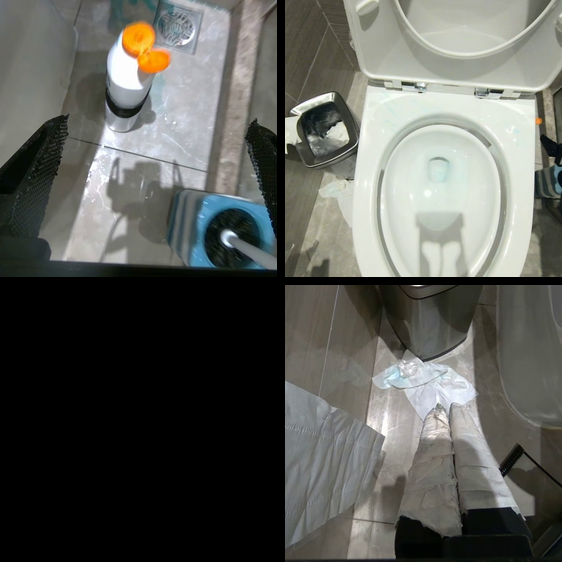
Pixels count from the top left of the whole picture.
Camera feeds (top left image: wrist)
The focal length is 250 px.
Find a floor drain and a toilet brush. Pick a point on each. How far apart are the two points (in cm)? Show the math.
Floor drain: pixel (178, 26), depth ≈ 54.7 cm
Toilet brush: pixel (251, 249), depth ≈ 27.1 cm
Difference in the image plane ≈ 36.9 cm
Depth difference = 54.7 - 27.1 = 27.6 cm
Straight-line distance = √(difference in the image plane² + depth difference²) = √(36.9² + 27.6²) = 46.1 cm
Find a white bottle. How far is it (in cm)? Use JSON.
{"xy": [126, 89], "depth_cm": 29.6}
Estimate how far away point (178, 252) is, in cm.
36.1
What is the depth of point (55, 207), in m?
0.473
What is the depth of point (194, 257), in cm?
31.0
